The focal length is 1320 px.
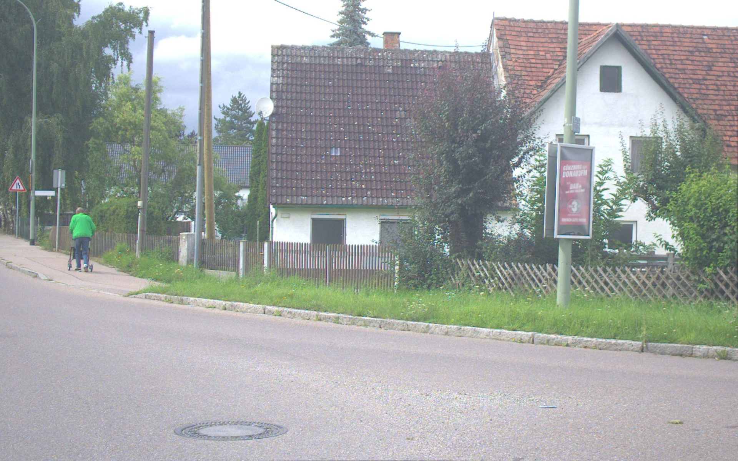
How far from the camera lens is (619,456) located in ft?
27.2

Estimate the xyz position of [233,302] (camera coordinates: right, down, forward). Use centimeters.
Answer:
(-204, 117, 2027)

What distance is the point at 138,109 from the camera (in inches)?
2566

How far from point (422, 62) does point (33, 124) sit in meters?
30.9

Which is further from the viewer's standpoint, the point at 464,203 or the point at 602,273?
the point at 464,203

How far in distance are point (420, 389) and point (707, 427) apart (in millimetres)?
2758

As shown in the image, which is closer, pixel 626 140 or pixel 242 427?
pixel 242 427

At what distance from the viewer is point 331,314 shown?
59.9 ft

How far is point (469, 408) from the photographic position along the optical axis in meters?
10.3

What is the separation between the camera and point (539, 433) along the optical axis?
9158mm

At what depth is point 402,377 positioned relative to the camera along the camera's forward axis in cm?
1208

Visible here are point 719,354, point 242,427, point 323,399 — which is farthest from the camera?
point 719,354

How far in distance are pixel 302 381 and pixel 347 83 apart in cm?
3111

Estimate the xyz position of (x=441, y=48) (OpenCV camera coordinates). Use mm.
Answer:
(2478, -5857, 43750)

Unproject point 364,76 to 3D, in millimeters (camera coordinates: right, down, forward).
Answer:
(-53, -4796, 42638)

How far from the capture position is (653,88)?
40.1 metres

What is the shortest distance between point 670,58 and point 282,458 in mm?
36991

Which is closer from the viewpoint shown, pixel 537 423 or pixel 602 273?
pixel 537 423

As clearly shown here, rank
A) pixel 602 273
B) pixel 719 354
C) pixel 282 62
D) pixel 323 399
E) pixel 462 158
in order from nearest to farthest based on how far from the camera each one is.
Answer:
pixel 323 399
pixel 719 354
pixel 602 273
pixel 462 158
pixel 282 62

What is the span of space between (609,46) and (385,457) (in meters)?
32.5

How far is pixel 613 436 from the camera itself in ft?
29.5

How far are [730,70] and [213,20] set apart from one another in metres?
17.9

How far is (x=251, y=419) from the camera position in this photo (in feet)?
31.9
